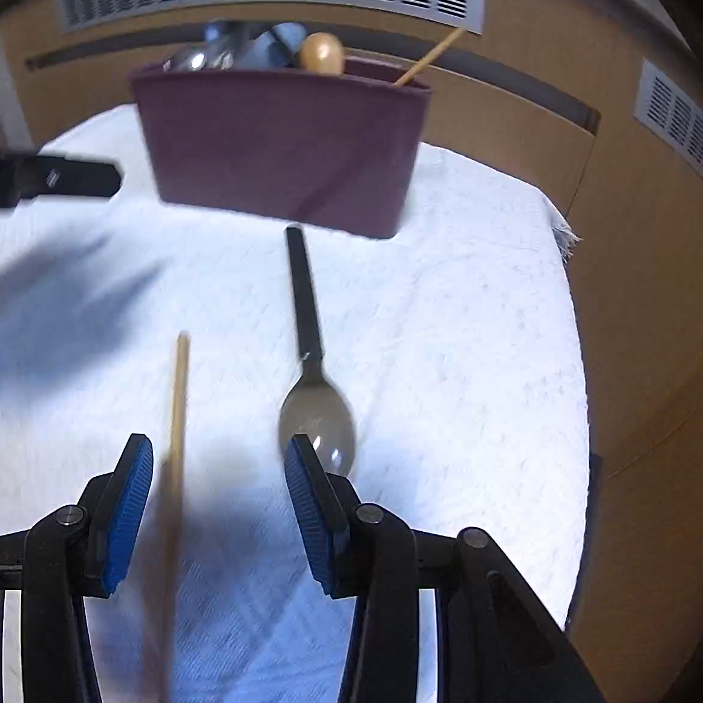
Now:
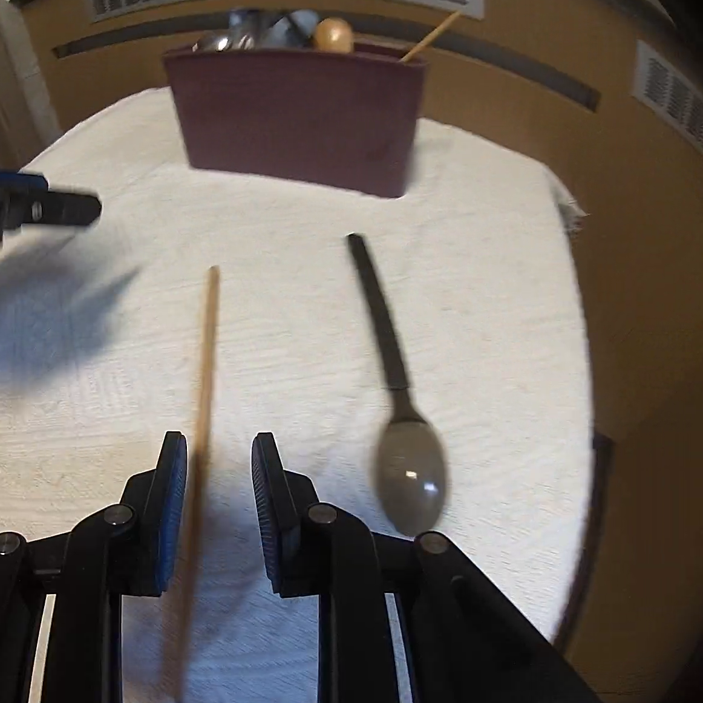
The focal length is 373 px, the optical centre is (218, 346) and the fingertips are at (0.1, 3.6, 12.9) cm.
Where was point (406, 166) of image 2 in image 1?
[401, 203]
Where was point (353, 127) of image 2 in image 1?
[343, 159]
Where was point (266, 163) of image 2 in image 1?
[244, 198]
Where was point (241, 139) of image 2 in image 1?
[217, 171]
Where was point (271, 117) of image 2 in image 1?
[251, 146]
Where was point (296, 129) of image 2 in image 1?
[278, 161]
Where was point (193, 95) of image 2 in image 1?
[164, 120]
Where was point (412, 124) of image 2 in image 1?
[410, 156]
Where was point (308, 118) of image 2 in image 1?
[292, 149]
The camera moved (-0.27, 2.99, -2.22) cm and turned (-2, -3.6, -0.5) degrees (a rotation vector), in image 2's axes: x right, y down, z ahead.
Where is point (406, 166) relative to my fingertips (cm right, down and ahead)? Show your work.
In image 1: (401, 203)
Lens distortion: too large to triangulate
Depth by eye ≈ 21.2 cm
Right of the camera ≈ 13.0 cm
Down from the camera ≈ -12.4 cm
From the fingertips = (right, down, depth) - fingertips = (13.0, -12.4, 21.2) - (0.1, 3.6, 12.9) = (12.9, -16.0, 8.3) cm
Would closing now pinch that exact spot? no
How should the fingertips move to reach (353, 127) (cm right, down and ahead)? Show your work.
In image 1: (343, 159)
Lens distortion: too large to triangulate
Depth by eye ≈ 20.1 cm
Right of the camera ≈ 8.8 cm
Down from the camera ≈ -14.3 cm
From the fingertips = (right, down, depth) - fingertips = (8.8, -14.3, 20.1) - (0.1, 3.6, 12.9) = (8.7, -17.9, 7.2) cm
Would closing now pinch that exact spot? no
